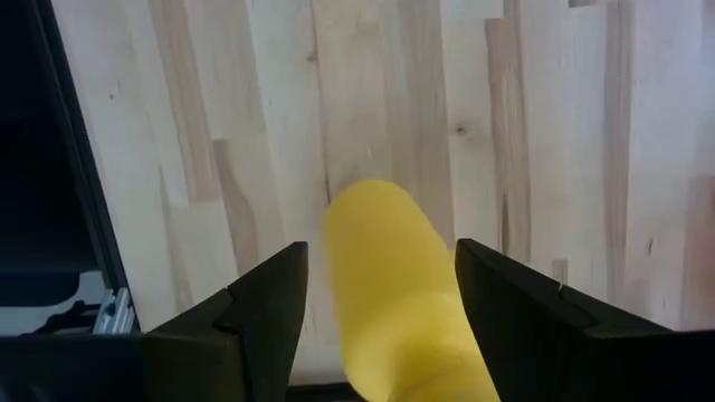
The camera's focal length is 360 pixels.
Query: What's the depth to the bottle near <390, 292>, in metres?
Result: 0.157 m
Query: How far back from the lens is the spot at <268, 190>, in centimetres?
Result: 28.6 cm
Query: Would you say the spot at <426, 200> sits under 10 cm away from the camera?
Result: No
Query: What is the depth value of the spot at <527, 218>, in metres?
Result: 0.280 m
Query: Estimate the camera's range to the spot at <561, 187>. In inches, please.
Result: 10.8 in
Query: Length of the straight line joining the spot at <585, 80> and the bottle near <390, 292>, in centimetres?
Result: 21.8 cm
